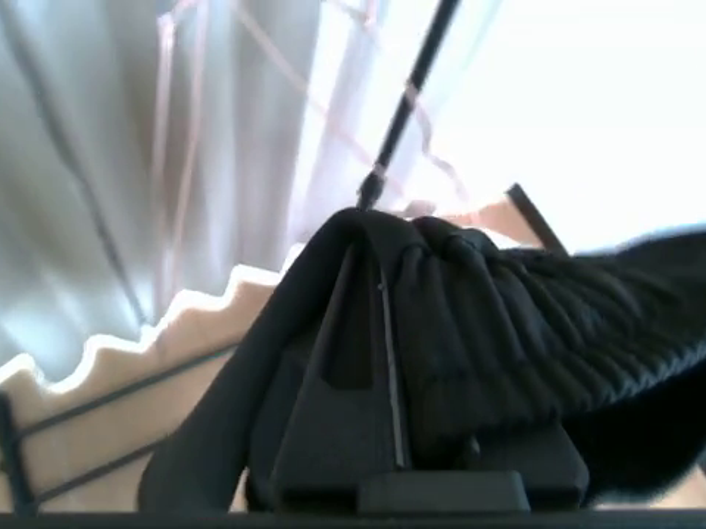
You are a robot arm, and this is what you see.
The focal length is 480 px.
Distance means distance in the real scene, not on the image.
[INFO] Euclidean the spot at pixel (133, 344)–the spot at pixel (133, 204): 0.6 meters
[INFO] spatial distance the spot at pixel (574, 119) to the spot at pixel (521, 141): 0.2 meters
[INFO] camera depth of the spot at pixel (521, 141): 1.5 meters
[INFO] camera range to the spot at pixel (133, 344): 1.3 meters
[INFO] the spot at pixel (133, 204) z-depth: 0.9 meters
